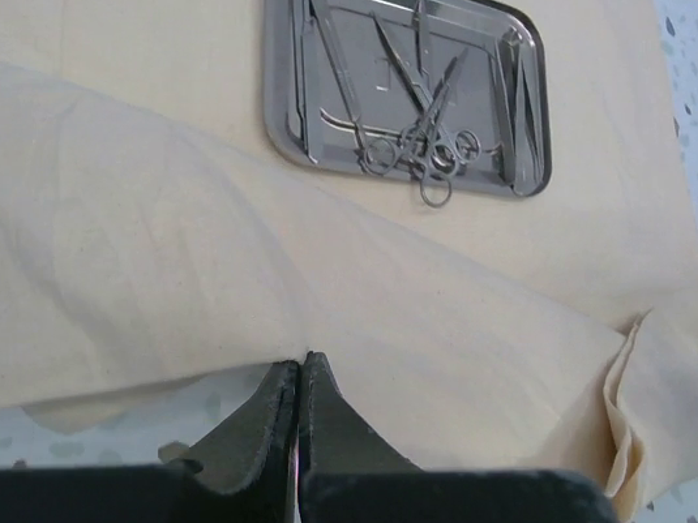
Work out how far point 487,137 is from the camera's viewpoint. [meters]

0.409 m.

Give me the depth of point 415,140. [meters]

0.378 m.

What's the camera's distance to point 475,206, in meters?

0.394 m.

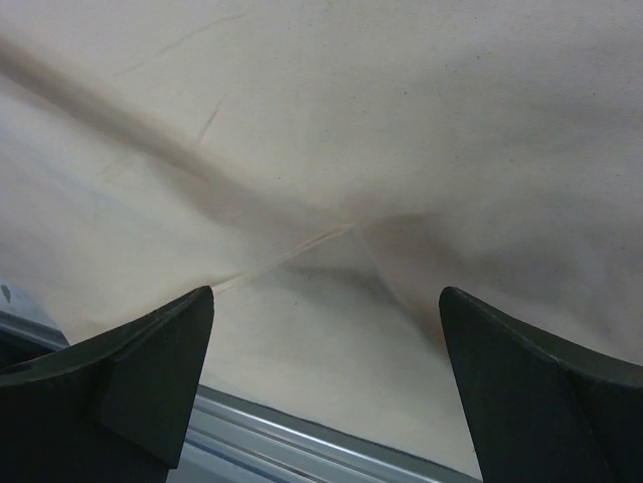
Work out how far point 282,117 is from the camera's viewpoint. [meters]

0.168 m.

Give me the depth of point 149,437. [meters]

0.096 m.

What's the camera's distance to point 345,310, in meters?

0.196 m.

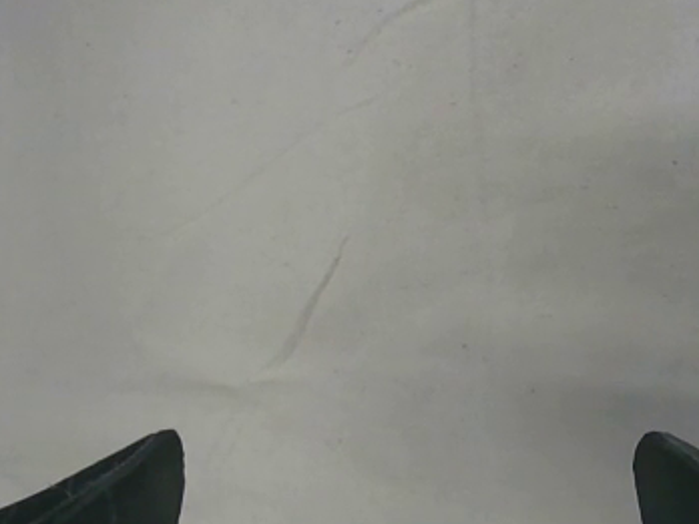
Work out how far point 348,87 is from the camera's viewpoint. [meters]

0.213 m.

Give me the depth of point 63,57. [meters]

0.271 m.

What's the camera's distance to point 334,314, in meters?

0.226 m.

